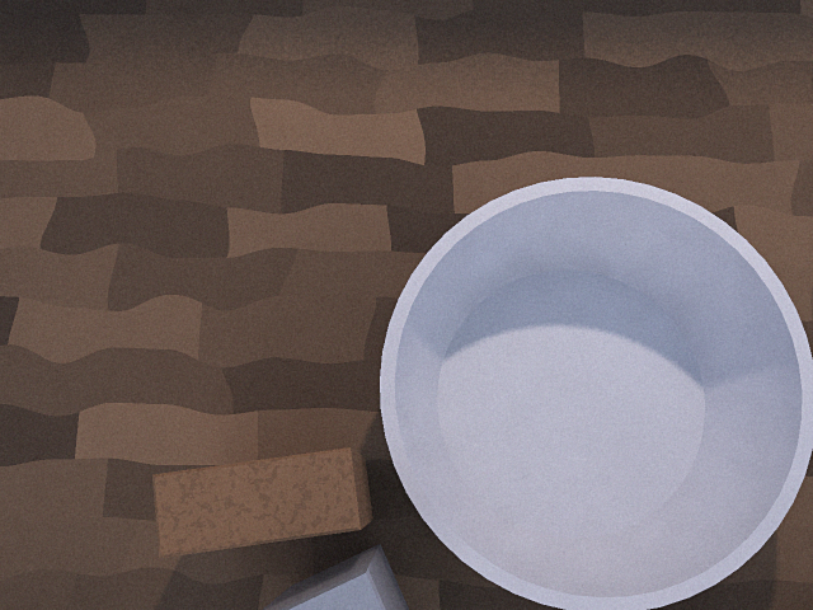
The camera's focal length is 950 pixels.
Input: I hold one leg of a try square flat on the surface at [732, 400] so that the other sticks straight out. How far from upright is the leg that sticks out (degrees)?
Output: Approx. 67°
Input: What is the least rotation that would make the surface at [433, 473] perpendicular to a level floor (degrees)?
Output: Approx. 20°
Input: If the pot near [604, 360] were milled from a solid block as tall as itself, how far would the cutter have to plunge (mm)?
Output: Approx. 49 millimeters
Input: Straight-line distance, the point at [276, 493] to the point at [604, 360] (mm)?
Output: Approx. 144 millimeters
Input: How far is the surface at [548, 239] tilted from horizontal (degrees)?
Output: Approx. 69°
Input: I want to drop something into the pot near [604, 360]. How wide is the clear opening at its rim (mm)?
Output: Approx. 125 millimeters
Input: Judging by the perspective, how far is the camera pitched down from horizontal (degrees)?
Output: Approx. 79°
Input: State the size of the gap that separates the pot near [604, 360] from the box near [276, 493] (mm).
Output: Approx. 9 millimeters
